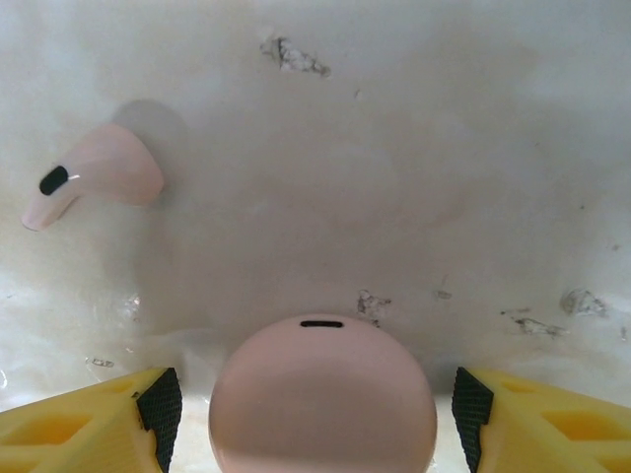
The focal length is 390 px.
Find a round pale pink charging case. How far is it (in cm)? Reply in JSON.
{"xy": [322, 399], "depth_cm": 7.5}
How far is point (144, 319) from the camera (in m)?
0.091
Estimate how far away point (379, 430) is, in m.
0.075
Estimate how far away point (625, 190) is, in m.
0.077
